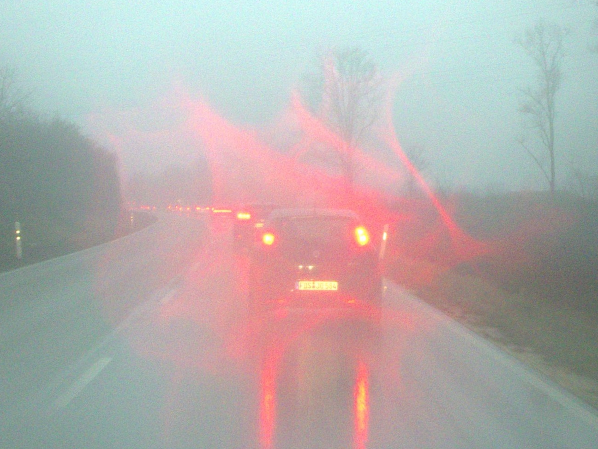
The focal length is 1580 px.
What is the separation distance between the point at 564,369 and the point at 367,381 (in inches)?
155

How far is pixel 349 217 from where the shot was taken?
18.9 m

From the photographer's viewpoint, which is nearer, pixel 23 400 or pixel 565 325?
pixel 23 400

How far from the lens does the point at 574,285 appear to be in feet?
119

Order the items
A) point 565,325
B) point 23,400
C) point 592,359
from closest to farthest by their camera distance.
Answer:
point 23,400, point 592,359, point 565,325

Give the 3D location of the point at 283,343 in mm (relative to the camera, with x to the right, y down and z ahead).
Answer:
(-189, 1386, 18584)

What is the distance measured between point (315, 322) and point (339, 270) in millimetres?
662

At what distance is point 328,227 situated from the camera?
743 inches

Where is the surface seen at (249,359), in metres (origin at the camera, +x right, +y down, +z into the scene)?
(-0.57, 1.56, 18.42)

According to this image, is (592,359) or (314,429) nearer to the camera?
(592,359)

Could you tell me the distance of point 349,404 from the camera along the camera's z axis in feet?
61.1

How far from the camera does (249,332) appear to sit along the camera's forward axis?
1857 cm

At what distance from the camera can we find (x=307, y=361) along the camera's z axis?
18.6 meters

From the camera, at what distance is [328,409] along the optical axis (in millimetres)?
18637

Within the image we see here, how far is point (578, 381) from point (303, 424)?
5.61 m

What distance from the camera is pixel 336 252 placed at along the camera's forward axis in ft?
61.2

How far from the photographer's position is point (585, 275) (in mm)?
35587

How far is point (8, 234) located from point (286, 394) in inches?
907

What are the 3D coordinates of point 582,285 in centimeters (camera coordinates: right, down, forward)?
(639, 137, 3566)

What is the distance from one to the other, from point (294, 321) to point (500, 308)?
439cm

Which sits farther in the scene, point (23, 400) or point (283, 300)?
point (283, 300)

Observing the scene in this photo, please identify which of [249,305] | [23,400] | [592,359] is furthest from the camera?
[249,305]

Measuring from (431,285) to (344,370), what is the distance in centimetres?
143
